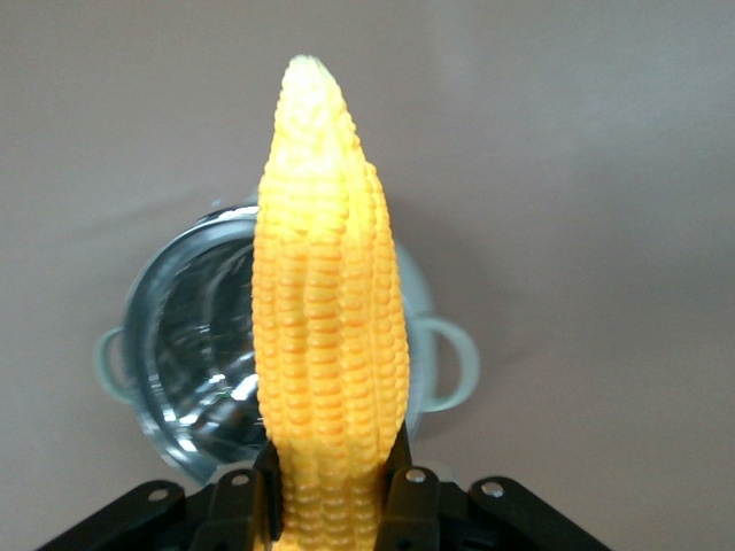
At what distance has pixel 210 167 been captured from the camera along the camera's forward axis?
448mm

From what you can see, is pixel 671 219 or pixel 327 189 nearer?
pixel 327 189

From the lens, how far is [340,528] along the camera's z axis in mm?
122

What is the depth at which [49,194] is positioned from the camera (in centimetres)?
48.8

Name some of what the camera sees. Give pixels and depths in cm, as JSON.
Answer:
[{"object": "open pot", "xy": [207, 344], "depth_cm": 41.5}]

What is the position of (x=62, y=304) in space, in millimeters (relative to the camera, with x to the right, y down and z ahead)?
(-358, 32, 512)

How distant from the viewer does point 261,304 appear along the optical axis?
122mm

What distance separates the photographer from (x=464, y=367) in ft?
1.07

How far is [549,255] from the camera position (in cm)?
40.6

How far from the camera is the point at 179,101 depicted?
0.44 m

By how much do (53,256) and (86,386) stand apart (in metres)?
0.16

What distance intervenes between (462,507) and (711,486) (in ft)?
1.49

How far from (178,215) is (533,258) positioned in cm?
35.9

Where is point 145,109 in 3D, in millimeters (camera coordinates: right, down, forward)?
(-229, -171, 449)

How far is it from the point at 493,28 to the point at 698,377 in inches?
14.32

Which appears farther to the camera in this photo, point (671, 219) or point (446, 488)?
point (671, 219)

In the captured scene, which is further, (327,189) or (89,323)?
(89,323)

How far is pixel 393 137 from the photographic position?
41.1 centimetres
